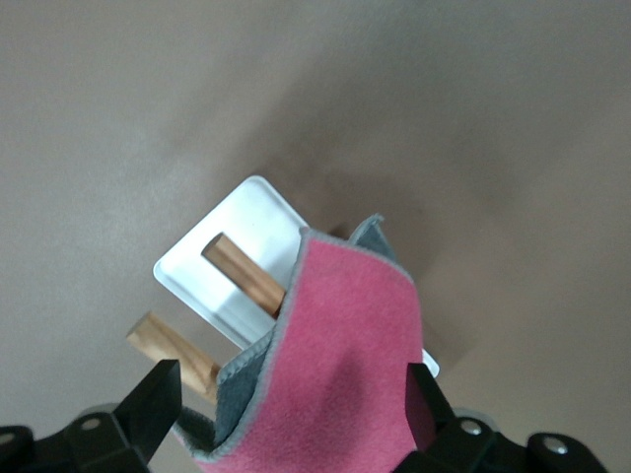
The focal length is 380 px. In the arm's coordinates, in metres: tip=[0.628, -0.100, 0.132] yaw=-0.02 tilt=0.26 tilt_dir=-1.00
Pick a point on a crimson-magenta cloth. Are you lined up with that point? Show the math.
Crimson-magenta cloth: pixel (325, 411)
Spot straight below the gripper: (294, 385)
Offset right in the picture ≈ 0.013 m
Offset up in the picture ≈ -0.013 m
Picture right, in the arm's axes = (cos(yaw), sin(yaw)) = (cos(-0.02), sin(-0.02)) = (1.000, -0.020)
Picture up, in the arm's axes = (-sin(yaw), cos(yaw)) = (0.020, 1.000)
Move = offset right * picture right + offset up * picture up = 0.013 * (1.000, -0.020) + (-0.013) * (0.020, 1.000) = (0.013, -0.013) m
Goal = tip + move = (0.628, -0.100) + (0.013, -0.013) = (0.641, -0.113) m
Length of the move = sqrt(0.013^2 + (-0.013)^2) = 0.018 m
Lined up (within 0.02 m)? 0.018 < 0.02, so yes
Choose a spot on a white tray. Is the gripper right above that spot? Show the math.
White tray: pixel (257, 219)
Spot straight below the gripper: (294, 385)
Offset right in the picture ≈ -0.013 m
Offset up in the picture ≈ 0.043 m
Picture right, in the arm's axes = (cos(yaw), sin(yaw)) = (cos(-0.02), sin(-0.02)) = (1.000, -0.020)
Picture up, in the arm's axes = (-sin(yaw), cos(yaw)) = (0.020, 1.000)
Move = offset right * picture right + offset up * picture up = -0.013 * (1.000, -0.020) + 0.043 * (0.020, 1.000) = (-0.012, 0.043) m
Goal = tip + move = (0.628, -0.100) + (-0.012, 0.043) = (0.616, -0.057) m
Length of the move = sqrt((-0.012)^2 + 0.043^2) = 0.045 m
Lined up (within 0.02 m)? 0.045 >= 0.02, so no
